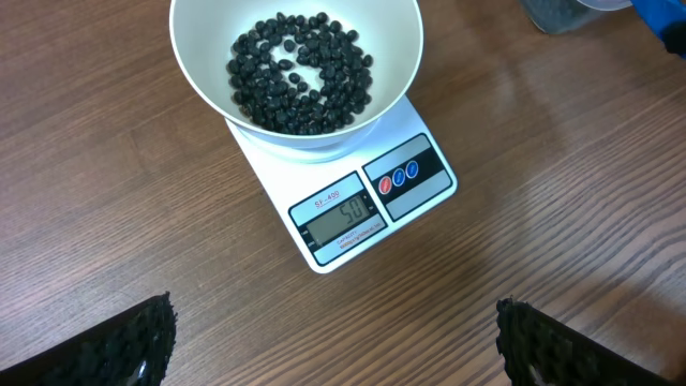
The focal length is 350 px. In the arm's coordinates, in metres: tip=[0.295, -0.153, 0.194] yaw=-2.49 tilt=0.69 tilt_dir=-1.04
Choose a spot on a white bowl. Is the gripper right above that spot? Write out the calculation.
White bowl: at (208, 21)
Going straight down, the gripper lands at: (318, 288)
Gap right in the picture: about -0.088 m
Gap up in the picture: about 0.192 m
Picture right, in the arm's axes = (cos(yaw), sin(yaw)) = (cos(-2.49), sin(-2.49)) = (-0.795, -0.606)
Picture up, in the arm's axes = (-sin(yaw), cos(yaw)) = (0.606, -0.795)
Move = gap right * picture right + gap up * picture up = -0.088 * (-0.795, -0.606) + 0.192 * (0.606, -0.795) = (0.186, -0.099) m
Goal = tip + move = (0.295, -0.153) + (0.186, -0.099) = (0.481, -0.252) m
Distance to move = sqrt(0.186^2 + (-0.099)^2) = 0.211 m
Lined up (within 0.02 m)? 0.211 >= 0.02, so no
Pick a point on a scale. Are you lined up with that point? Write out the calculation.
Scale: at (348, 189)
Going straight down, the gripper lands at: (318, 288)
Gap right in the picture: about 0.024 m
Gap up in the picture: about 0.082 m
Picture right, in the arm's axes = (cos(yaw), sin(yaw)) = (cos(-2.49), sin(-2.49)) = (-0.795, -0.606)
Picture up, in the arm's axes = (-sin(yaw), cos(yaw)) = (0.606, -0.795)
Move = gap right * picture right + gap up * picture up = 0.024 * (-0.795, -0.606) + 0.082 * (0.606, -0.795) = (0.031, -0.080) m
Goal = tip + move = (0.295, -0.153) + (0.031, -0.080) = (0.326, -0.233) m
Distance to move = sqrt(0.031^2 + (-0.080)^2) = 0.086 m
Lined up (within 0.02 m)? 0.086 >= 0.02, so no
